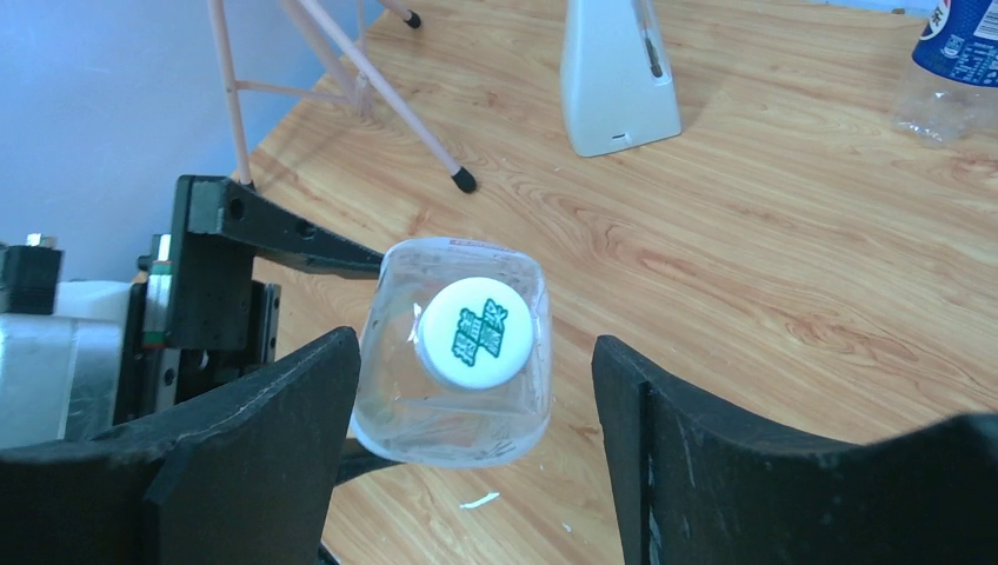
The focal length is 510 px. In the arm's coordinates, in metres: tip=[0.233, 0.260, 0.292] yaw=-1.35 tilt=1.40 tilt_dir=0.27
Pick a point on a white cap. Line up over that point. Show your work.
White cap: at (476, 324)
Where the gripper would land: (473, 340)
Error right in the picture ≈ 0.006 m
Error up in the picture ≈ -0.001 m
Picture right, in the arm's axes = (cos(yaw), sin(yaw)) = (cos(-1.35), sin(-1.35)) = (0.219, -0.976)
Picture up, in the arm's axes = (-sin(yaw), cos(yaw)) = (0.976, 0.219)
Move = error right × picture right + error up × picture up = 0.006 × (0.219, -0.976) + (-0.001) × (0.976, 0.219) = (0.000, -0.006) m
New position = tip + move = (0.233, 0.260) + (0.000, -0.006) = (0.233, 0.254) m
Distance to move = √(0.000² + (-0.006)²) = 0.006 m
Lined up to begin with (within 0.02 m)? 0.006 < 0.02, so yes
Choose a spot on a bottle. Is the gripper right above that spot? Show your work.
Bottle: at (452, 406)
Where the gripper would land: (473, 340)
Error right in the picture ≈ -0.012 m
Error up in the picture ≈ -0.015 m
Picture right, in the arm's axes = (cos(yaw), sin(yaw)) = (cos(-1.35), sin(-1.35)) = (0.219, -0.976)
Picture up, in the arm's axes = (-sin(yaw), cos(yaw)) = (0.976, 0.219)
Move = error right × picture right + error up × picture up = -0.012 × (0.219, -0.976) + (-0.015) × (0.976, 0.219) = (-0.017, 0.008) m
New position = tip + move = (0.233, 0.260) + (-0.017, 0.008) = (0.216, 0.268) m
Distance to move = √((-0.017)² + 0.008²) = 0.019 m
Lined up (within 0.02 m)? 0.019 < 0.02, so yes
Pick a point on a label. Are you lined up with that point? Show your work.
Label: at (955, 53)
Where the gripper would land: (473, 340)
Error right in the picture ≈ 0.289 m
Error up in the picture ≈ 0.256 m
Picture right, in the arm's axes = (cos(yaw), sin(yaw)) = (cos(-1.35), sin(-1.35)) = (0.219, -0.976)
Picture up, in the arm's axes = (-sin(yaw), cos(yaw)) = (0.976, 0.219)
Move = error right × picture right + error up × picture up = 0.289 × (0.219, -0.976) + 0.256 × (0.976, 0.219) = (0.313, -0.226) m
New position = tip + move = (0.233, 0.260) + (0.313, -0.226) = (0.546, 0.034) m
Distance to move = √(0.313² + (-0.226)²) = 0.386 m
Lined up (within 0.02 m)? 0.386 ≥ 0.02, so no
